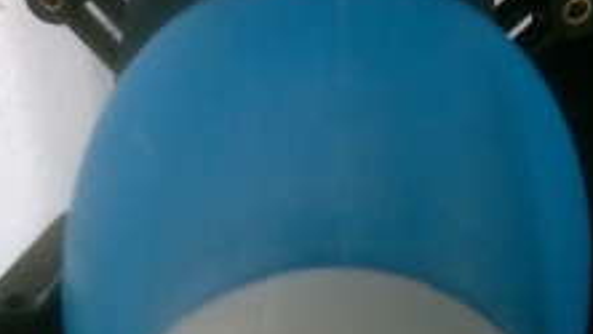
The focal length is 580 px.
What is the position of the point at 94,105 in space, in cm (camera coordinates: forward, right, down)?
(23.6, -8.3, -2.5)

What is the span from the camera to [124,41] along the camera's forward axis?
4.36 inches

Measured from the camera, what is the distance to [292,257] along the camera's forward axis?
0.209 feet

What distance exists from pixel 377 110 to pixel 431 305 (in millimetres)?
23

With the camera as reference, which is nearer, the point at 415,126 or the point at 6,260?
the point at 415,126

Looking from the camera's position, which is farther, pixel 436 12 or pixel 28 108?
pixel 28 108

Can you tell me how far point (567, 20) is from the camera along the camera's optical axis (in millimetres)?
106

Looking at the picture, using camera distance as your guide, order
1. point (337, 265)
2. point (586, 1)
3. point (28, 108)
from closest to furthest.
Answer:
point (337, 265) < point (586, 1) < point (28, 108)

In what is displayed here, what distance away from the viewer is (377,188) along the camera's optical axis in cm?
6.6

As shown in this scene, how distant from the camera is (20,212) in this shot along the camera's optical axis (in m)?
0.25

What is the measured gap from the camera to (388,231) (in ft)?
0.21

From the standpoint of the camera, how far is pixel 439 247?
6.6 centimetres

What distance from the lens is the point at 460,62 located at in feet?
0.23

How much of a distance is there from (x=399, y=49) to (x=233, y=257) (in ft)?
0.10

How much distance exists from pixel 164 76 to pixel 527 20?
7.4 centimetres

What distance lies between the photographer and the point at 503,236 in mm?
68

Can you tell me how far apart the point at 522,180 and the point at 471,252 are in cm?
1.1

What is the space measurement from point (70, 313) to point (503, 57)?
0.209 ft

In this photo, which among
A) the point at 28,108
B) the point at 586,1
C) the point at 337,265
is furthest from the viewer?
the point at 28,108

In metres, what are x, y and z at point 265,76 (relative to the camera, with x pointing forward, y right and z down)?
(0.069, -0.004, -0.010)

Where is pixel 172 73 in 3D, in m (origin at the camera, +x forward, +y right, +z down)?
(0.071, -0.015, -0.011)

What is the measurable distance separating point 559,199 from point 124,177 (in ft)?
0.17

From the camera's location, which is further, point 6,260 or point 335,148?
point 6,260
